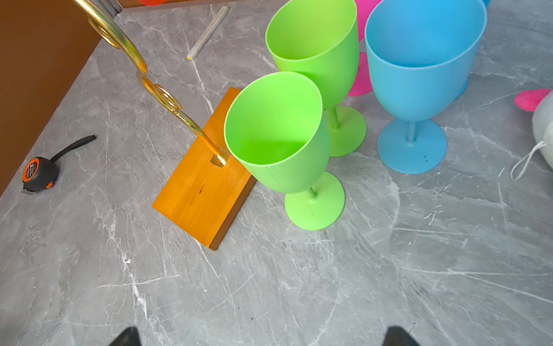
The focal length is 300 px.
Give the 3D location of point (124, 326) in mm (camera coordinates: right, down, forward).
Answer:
(-199, 186, 389)

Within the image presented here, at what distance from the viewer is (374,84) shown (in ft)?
0.878

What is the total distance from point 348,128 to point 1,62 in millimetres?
724

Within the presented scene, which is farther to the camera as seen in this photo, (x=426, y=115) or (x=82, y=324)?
(x=82, y=324)

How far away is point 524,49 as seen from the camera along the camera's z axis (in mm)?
378

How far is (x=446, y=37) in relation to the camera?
27.3cm

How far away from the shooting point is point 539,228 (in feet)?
0.980

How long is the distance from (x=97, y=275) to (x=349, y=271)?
35.9 centimetres

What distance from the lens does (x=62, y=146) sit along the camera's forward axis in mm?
600

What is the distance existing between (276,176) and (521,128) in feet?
0.947

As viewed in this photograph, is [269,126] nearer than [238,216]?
Yes

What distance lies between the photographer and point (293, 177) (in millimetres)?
244

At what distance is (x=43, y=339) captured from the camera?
1.375ft

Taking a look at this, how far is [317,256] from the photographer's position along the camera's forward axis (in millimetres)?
351

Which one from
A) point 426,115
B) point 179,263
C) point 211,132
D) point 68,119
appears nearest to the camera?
point 426,115

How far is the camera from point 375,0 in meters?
0.314

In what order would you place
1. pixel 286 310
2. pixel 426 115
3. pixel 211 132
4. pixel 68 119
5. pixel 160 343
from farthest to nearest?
pixel 68 119
pixel 211 132
pixel 160 343
pixel 286 310
pixel 426 115

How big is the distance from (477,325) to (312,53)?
290 mm

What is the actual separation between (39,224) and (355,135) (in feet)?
1.815

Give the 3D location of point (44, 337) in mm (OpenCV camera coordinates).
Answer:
(-332, 220, 420)

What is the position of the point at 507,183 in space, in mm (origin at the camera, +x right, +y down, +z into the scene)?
(236, 9, 323)

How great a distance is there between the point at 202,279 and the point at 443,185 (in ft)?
0.983

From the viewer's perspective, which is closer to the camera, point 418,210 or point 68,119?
point 418,210
